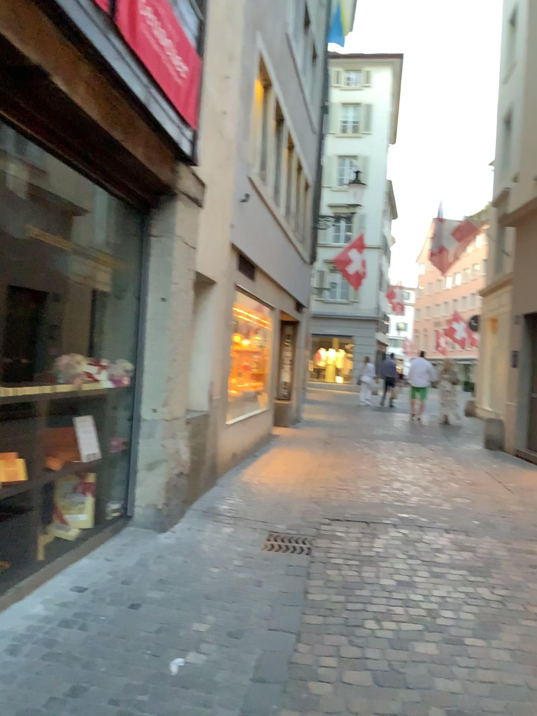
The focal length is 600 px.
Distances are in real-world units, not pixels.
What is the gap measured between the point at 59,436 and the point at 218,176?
2.43 meters

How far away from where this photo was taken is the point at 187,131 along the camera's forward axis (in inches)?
159

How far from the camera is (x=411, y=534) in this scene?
4926 mm

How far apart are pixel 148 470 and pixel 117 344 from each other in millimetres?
996

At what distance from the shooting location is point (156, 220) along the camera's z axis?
4.57 metres

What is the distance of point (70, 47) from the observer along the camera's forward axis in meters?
2.89

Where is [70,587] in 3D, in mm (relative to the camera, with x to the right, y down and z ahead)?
(-1096, 1316, 3322)

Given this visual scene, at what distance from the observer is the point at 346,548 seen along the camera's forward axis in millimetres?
4512

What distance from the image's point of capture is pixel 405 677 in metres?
2.65

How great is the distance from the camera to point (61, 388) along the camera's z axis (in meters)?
3.92

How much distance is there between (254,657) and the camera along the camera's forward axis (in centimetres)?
277

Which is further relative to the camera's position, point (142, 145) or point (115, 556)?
point (115, 556)

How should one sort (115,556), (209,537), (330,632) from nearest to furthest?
(330,632) < (115,556) < (209,537)

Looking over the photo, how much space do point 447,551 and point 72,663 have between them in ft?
9.64

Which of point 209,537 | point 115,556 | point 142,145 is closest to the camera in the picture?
point 142,145

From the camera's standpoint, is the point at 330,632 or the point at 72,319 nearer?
the point at 330,632

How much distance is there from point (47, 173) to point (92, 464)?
1975mm

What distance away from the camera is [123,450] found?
442cm

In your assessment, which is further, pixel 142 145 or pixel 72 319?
pixel 72 319

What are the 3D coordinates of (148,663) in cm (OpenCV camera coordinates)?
(-53, 138, 264)

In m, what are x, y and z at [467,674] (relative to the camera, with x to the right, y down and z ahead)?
(0.90, 1.46, 2.69)

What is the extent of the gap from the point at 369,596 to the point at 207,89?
3.75 m

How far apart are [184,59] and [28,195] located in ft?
4.49
